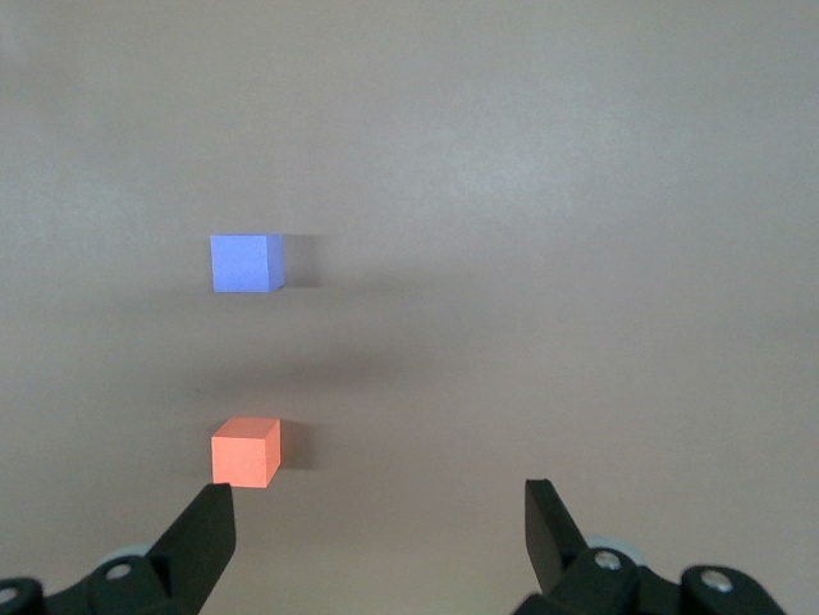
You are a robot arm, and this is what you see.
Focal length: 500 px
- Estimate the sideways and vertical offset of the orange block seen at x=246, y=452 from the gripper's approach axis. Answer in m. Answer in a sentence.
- In the gripper's own frame, pointing the fingers straight at the orange block seen at x=246, y=452 calls for a shift of 0.174 metres left and 0.148 metres down.
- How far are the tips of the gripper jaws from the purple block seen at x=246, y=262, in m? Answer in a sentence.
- Measured at the fingertips, my distance to the purple block seen at x=246, y=262 is 0.406 metres.
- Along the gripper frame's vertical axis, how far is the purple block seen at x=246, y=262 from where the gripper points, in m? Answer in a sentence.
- The TCP, moving up or down in gripper coordinates to center on the purple block seen at x=246, y=262, needs to go 0.068 metres up.
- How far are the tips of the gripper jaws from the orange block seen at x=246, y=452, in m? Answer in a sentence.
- Measured at the fingertips, my distance to the orange block seen at x=246, y=452 is 0.446 metres.
